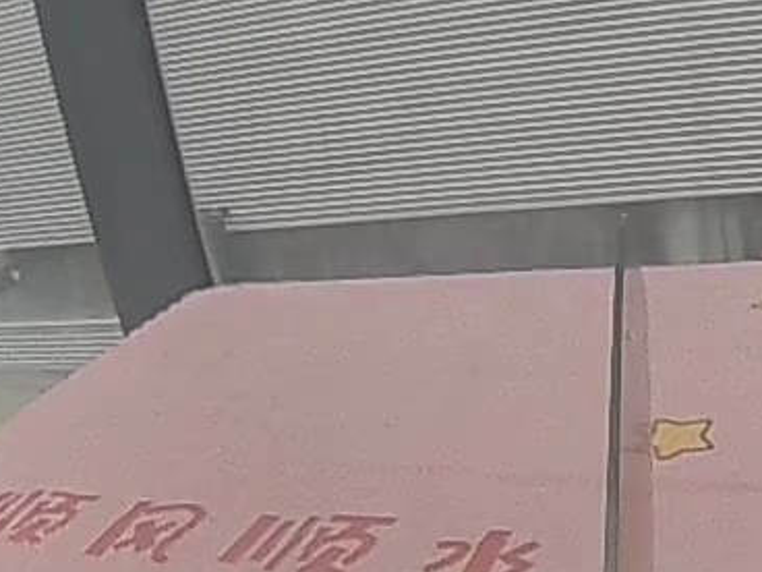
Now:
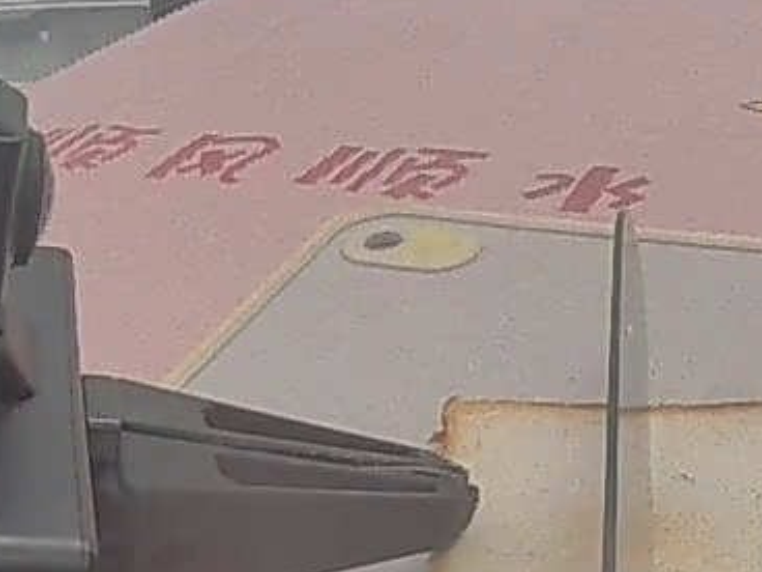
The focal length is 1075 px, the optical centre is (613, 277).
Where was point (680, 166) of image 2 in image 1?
[568, 524]
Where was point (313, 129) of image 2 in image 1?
[244, 471]
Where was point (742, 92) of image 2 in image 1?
[638, 402]
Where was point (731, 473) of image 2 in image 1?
out of view
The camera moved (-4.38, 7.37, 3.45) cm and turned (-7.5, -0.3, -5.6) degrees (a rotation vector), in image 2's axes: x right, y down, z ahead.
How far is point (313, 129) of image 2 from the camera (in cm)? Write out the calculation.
Same point in image 1: (244, 471)
Lens distortion: too large to triangulate
Depth ≈ 45.4 cm
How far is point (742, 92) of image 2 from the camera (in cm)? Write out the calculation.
Same point in image 1: (638, 402)
Lens distortion: small
Corrected for the turn = (638, 402) rotated by (7.5, 0.3, 5.6) degrees = (638, 263)
Disparity in y = 263 - 92 = 171 px
Pixels from centre = 263 - 277 = -14 px
Depth = (focal length · move down - pixels from centre · move ahead) / disparity = (1075 · 7.37 - (-14) · 3.45) / 171 = (7922.75 - (-48.3)) / 171 = 7971.05 / 171 = 46.6 cm
